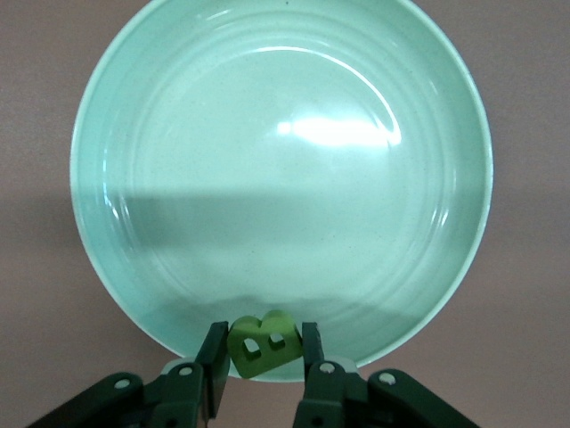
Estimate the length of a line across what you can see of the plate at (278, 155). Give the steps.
Physical size ≈ 19.4 cm
Edges: (71, 183), (491, 183)
Size in pixels = 491 − 71 = 420 px
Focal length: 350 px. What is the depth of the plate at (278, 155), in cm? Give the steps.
Distance = focal length × physical size ÷ size in pixels = 350 × 19.4 ÷ 420 = 16.2 cm
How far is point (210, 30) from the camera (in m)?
0.166
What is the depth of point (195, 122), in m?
0.175
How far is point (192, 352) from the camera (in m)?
0.172
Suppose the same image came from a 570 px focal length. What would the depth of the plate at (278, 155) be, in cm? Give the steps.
Distance = focal length × physical size ÷ size in pixels = 570 × 19.4 ÷ 420 = 26.3 cm
